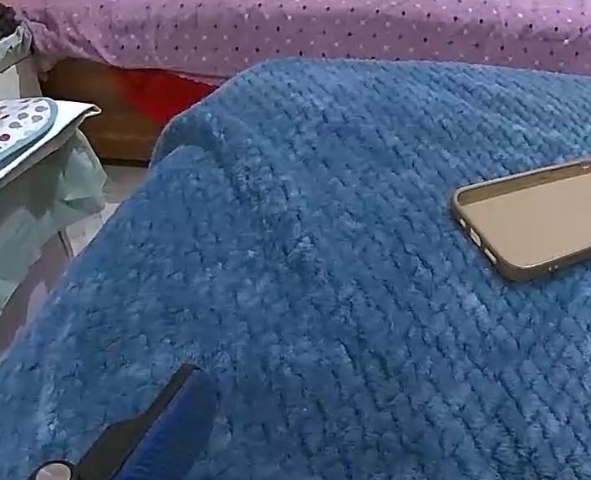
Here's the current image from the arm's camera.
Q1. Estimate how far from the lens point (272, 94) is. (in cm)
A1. 42 centimeters

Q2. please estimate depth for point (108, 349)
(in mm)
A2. 223 millimeters

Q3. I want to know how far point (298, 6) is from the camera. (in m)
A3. 0.97 meters

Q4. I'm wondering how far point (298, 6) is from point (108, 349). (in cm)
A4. 91 centimeters

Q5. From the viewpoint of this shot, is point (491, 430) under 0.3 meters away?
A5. Yes

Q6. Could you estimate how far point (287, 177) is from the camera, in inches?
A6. 12 inches

